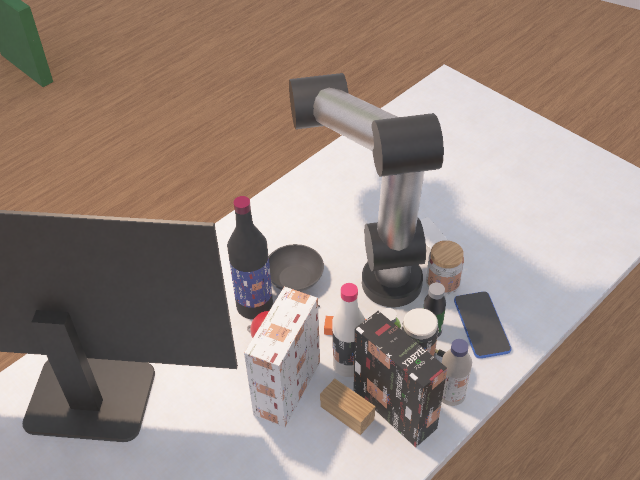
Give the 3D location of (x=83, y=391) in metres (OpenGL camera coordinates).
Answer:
(-0.425, -0.272, -1.530)

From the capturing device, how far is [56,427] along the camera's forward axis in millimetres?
1557

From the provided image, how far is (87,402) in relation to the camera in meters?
1.558

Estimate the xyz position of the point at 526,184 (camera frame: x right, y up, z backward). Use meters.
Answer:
(0.478, 0.128, -1.969)

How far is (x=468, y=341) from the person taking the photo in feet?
5.507

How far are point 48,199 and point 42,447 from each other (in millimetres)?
1455

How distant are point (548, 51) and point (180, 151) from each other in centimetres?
149.3

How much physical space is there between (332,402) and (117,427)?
1.298ft

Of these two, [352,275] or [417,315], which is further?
[352,275]

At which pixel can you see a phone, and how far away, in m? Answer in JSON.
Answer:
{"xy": [482, 325], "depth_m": 1.694}

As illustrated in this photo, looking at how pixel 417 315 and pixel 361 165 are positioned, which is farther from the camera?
pixel 361 165

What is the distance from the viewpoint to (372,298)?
5.704 feet

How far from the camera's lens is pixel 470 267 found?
1.805 metres

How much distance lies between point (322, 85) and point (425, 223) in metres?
0.408

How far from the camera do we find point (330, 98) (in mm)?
1565

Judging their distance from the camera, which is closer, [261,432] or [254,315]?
[261,432]

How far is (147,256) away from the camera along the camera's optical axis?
126.8cm

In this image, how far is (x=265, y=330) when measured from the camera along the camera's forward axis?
145.6 cm
